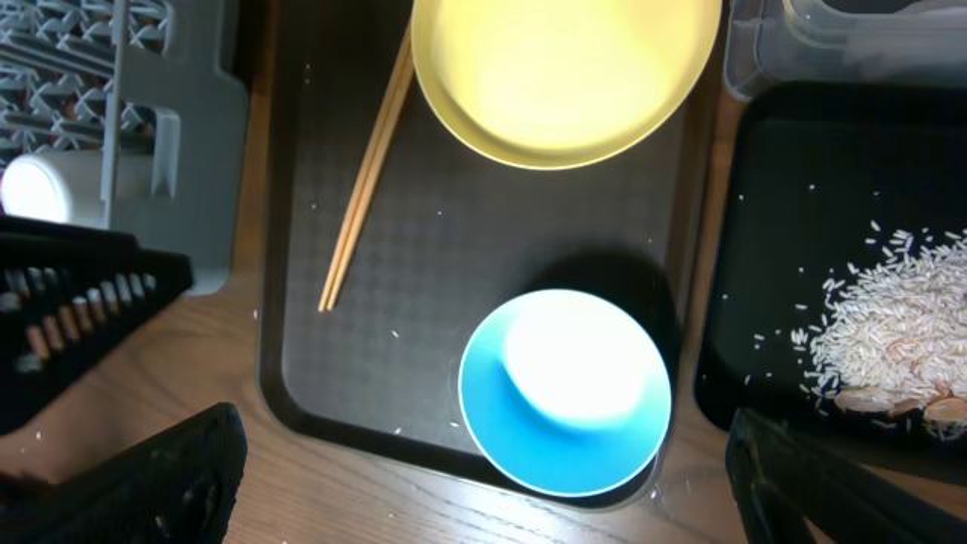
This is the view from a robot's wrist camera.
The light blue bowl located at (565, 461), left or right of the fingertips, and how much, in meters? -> Right by 0.053 m
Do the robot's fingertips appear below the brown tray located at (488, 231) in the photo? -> Yes
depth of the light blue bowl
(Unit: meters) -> About 0.302 m
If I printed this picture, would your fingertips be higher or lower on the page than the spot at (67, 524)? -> Higher
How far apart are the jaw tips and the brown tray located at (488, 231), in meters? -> About 0.246 m
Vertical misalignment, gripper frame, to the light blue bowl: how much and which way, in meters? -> Down by 0.162 m
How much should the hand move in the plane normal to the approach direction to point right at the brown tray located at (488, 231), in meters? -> Right by 0.005 m / down by 0.044 m
